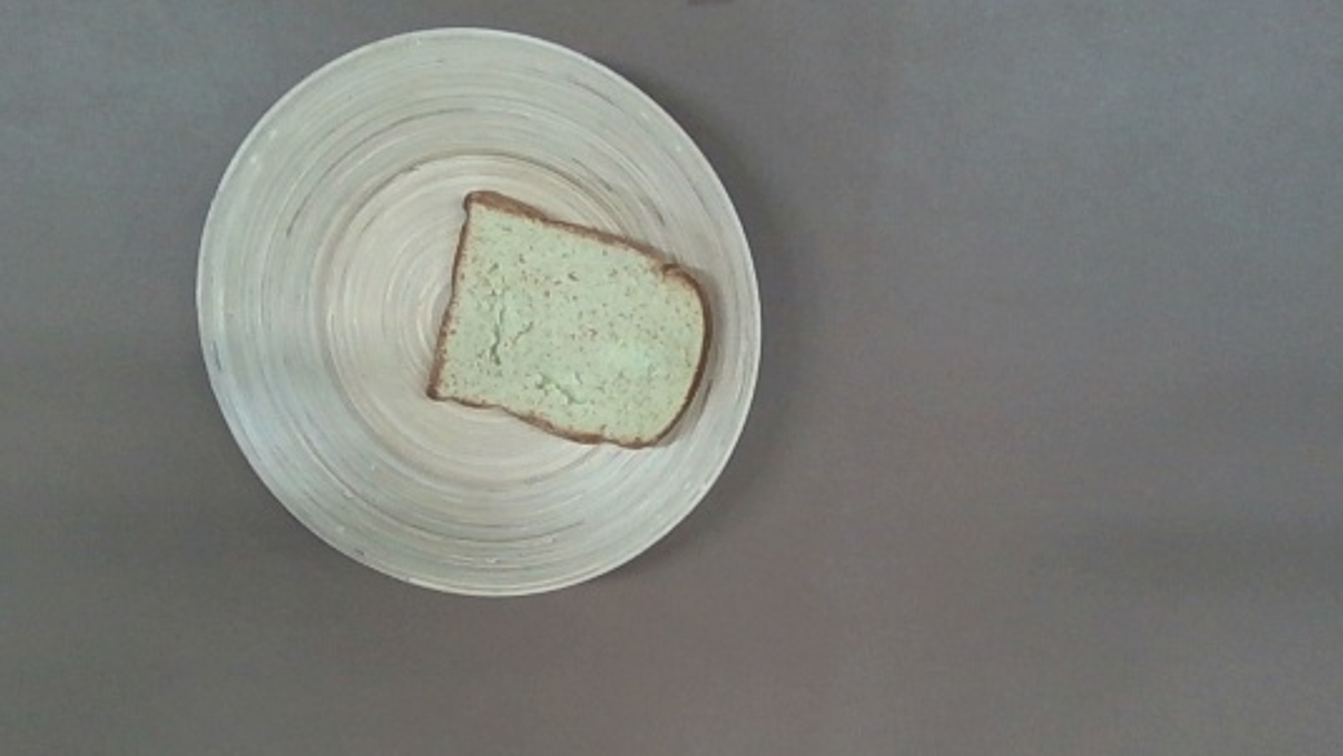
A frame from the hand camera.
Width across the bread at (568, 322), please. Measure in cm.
14.3cm
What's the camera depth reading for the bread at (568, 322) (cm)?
52.0cm
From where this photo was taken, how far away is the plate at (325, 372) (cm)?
54.9cm
